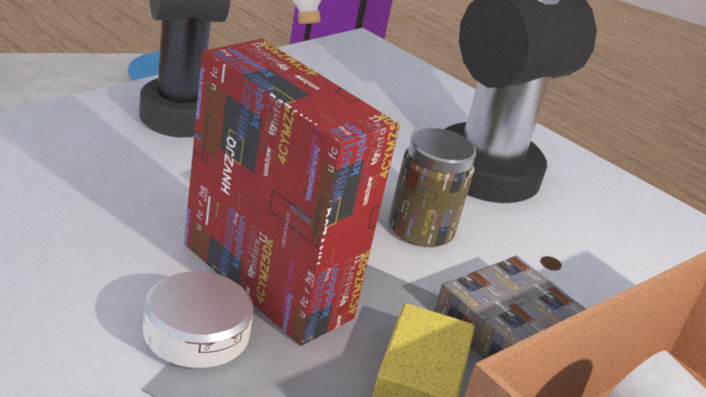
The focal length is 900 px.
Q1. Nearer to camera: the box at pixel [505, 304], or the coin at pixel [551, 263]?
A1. the box

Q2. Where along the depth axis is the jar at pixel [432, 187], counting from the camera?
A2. ~0.851 m

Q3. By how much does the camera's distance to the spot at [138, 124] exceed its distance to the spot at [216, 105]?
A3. ~0.266 m

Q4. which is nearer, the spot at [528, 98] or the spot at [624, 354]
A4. the spot at [624, 354]

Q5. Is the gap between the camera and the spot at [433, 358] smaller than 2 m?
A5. yes

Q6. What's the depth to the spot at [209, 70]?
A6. ~0.722 m

